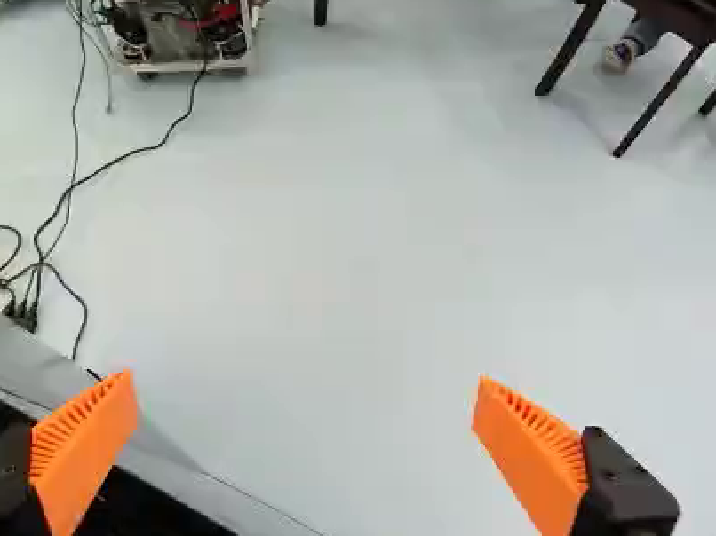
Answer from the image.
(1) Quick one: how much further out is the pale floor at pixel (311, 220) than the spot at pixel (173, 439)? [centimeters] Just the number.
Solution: 35.0
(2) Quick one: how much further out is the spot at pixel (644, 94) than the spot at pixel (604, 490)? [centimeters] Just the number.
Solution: 155.3
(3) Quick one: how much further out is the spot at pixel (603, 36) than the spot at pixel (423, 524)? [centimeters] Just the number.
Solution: 99.5
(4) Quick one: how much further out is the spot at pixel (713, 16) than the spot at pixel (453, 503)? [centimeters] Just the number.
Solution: 28.5
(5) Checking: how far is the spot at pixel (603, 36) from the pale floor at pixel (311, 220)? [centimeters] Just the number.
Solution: 149.3
